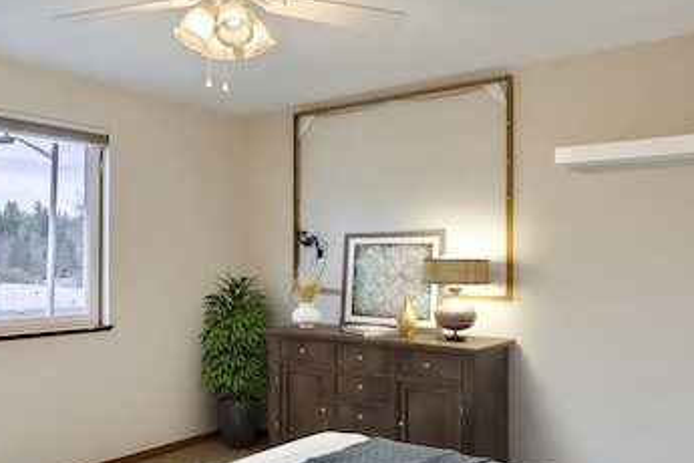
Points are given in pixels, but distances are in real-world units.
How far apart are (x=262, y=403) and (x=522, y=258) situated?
2207 millimetres

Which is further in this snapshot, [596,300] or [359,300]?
[359,300]

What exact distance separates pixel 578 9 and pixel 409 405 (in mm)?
2194

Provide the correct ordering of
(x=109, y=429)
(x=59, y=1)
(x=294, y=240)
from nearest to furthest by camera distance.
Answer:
1. (x=59, y=1)
2. (x=109, y=429)
3. (x=294, y=240)

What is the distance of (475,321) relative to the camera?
389 centimetres

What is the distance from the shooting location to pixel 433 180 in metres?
4.17

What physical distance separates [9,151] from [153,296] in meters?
1.29

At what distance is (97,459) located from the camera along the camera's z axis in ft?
13.2

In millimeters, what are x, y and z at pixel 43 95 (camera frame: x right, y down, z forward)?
(-1799, -796, 3858)

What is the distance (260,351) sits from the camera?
15.3 feet

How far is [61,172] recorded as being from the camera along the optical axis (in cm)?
405

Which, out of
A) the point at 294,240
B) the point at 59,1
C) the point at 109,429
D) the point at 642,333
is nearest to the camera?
the point at 59,1

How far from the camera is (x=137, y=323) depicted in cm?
431

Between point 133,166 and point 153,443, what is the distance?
6.22ft

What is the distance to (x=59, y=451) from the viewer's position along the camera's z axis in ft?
12.5

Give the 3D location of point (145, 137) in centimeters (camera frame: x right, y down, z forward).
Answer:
(-136, -63, 441)

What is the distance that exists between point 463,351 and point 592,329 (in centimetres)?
73

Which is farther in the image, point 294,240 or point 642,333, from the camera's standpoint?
point 294,240

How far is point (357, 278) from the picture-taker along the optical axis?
14.6ft

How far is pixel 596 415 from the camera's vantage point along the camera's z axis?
11.5 ft

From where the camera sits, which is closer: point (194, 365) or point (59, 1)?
point (59, 1)

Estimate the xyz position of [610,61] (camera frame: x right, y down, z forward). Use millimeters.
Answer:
(1409, -902, 3589)

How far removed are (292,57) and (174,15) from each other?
0.79m
